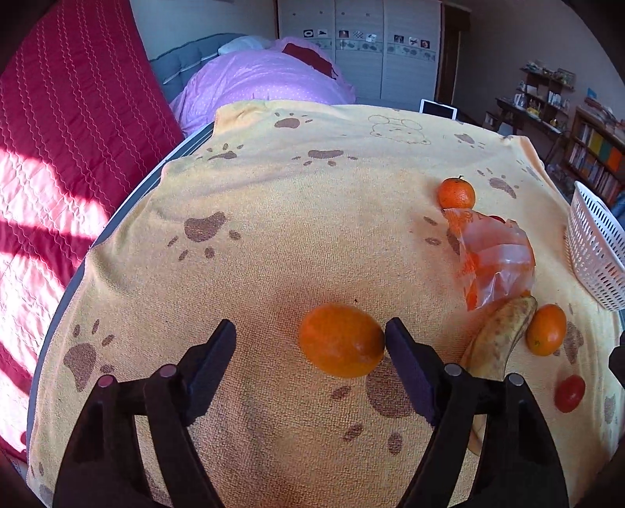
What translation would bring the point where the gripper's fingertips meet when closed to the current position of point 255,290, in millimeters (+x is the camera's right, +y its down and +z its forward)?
(-37, -13, 31)

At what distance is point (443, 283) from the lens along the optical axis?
0.161m

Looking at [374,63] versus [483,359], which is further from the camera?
[374,63]

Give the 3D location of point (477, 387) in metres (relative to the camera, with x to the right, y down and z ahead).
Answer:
(0.056, 0.044, 0.058)

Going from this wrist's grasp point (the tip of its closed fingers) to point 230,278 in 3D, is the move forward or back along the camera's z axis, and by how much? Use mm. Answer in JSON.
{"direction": "forward", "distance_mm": 38}

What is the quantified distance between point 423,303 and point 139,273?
230 millimetres

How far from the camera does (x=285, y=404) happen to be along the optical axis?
114 mm

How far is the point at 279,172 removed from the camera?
9.67 inches

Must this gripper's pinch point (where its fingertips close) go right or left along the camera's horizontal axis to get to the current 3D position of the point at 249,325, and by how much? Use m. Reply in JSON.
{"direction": "left", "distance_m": 0.038}

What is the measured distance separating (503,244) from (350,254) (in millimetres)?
115

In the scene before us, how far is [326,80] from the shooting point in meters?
0.972

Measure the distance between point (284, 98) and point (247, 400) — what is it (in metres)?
0.982

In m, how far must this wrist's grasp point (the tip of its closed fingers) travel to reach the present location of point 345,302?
0.034

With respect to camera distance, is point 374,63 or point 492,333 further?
point 374,63

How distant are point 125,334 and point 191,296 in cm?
6.5

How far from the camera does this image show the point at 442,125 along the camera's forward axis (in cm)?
35.7

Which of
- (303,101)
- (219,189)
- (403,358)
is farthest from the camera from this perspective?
(303,101)

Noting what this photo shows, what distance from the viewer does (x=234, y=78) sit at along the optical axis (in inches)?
35.07

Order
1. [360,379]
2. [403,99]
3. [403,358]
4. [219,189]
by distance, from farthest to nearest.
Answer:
[403,99]
[219,189]
[360,379]
[403,358]

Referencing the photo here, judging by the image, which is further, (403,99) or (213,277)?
(403,99)

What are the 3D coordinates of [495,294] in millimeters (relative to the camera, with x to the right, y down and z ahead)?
(122, 24, 122)

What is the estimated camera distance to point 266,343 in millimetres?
138

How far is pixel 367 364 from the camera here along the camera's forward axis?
0.352 feet

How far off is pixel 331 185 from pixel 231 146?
0.613ft

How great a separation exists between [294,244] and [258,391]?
0.112m

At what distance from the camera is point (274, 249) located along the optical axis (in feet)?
0.607

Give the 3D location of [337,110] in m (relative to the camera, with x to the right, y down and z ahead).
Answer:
(0.049, -0.268, 0.375)
